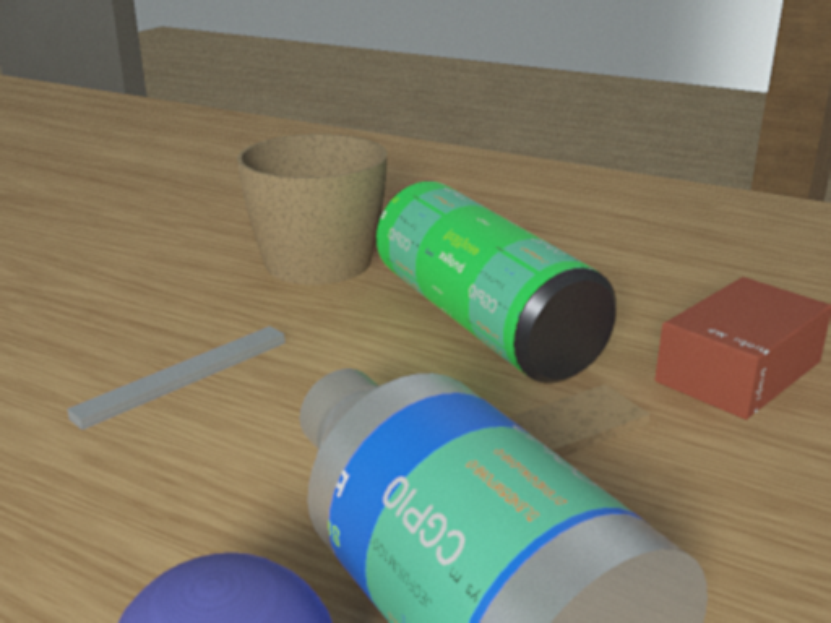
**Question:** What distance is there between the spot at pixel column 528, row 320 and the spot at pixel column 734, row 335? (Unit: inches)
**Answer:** 3.3

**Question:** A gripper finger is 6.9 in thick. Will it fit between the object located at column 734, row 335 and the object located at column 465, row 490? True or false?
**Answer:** false

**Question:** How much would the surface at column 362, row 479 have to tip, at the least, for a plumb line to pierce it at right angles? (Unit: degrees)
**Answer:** 53

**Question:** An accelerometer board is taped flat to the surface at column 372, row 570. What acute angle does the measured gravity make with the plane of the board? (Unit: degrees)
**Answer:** 4

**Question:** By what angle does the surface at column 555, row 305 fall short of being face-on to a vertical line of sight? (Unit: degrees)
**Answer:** 89

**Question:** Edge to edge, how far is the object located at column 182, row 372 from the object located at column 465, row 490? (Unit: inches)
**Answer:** 3.9

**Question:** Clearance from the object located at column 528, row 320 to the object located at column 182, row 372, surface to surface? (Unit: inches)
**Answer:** 2.7

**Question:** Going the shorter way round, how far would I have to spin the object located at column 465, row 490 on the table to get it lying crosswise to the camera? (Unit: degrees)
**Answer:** 57

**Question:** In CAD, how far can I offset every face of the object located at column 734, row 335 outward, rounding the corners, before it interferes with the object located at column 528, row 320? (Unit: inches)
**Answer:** 0.8

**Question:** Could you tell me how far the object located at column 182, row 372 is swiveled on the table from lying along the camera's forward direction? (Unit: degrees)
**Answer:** 45

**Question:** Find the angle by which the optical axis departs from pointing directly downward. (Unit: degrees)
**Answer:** 63

